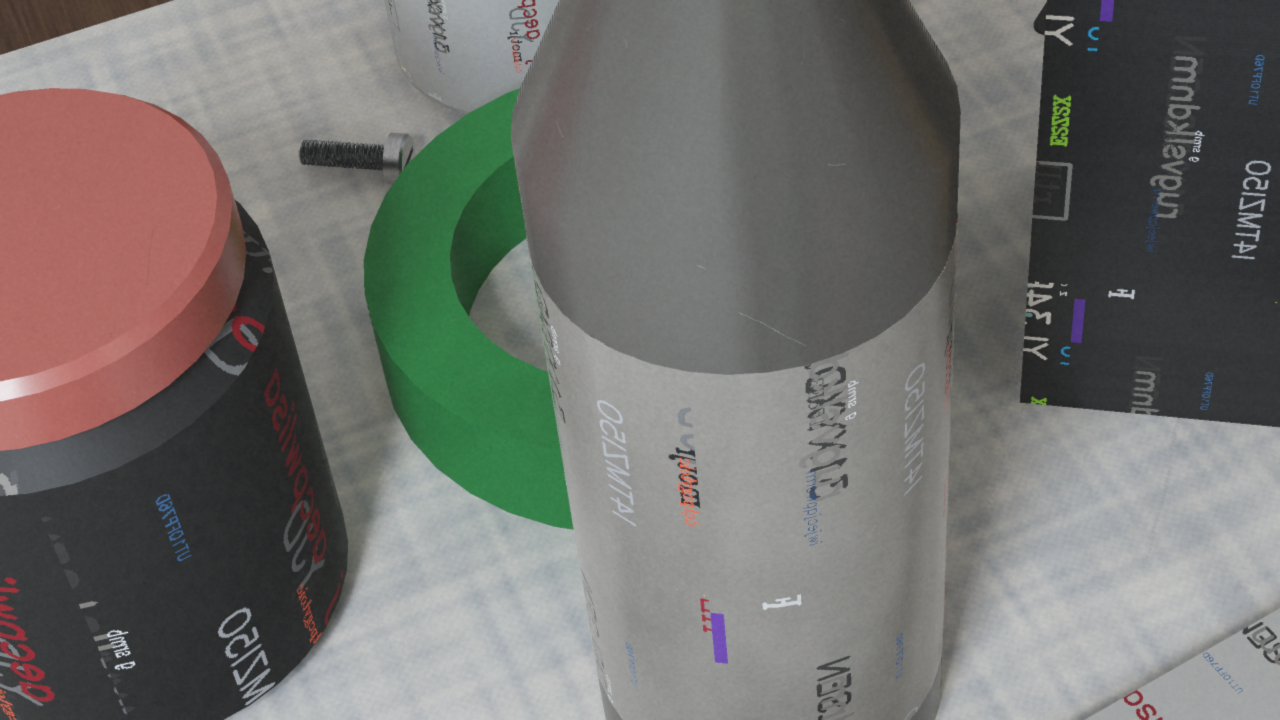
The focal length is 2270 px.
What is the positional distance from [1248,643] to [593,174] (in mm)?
164

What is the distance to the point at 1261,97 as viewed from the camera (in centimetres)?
38.0

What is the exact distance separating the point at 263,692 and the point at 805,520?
0.418 feet

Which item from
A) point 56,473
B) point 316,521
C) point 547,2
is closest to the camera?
point 56,473

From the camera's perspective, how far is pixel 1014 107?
508 millimetres

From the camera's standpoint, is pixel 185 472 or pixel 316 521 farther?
pixel 316 521

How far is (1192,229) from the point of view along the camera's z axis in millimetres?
405

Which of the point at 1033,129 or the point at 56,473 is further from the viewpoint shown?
the point at 1033,129

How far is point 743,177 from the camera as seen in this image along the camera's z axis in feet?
0.932

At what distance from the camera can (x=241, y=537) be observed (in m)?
0.382

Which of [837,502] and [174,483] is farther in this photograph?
[174,483]

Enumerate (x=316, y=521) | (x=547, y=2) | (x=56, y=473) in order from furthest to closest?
(x=547, y=2)
(x=316, y=521)
(x=56, y=473)

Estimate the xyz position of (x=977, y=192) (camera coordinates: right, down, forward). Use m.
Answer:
(0.073, -0.036, 0.490)

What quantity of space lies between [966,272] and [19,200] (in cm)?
20.0

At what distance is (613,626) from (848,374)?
0.257ft

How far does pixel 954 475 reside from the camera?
17.25 inches

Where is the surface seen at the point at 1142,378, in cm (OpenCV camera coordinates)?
(9.7, 0.4, 43.6)

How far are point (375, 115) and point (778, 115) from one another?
0.255 metres

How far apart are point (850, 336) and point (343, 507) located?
0.555 feet

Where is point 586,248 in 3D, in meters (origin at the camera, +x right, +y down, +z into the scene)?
(-0.007, -0.015, 0.297)

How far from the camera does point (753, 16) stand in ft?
0.906

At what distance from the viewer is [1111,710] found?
382mm

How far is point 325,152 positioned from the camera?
19.86 inches
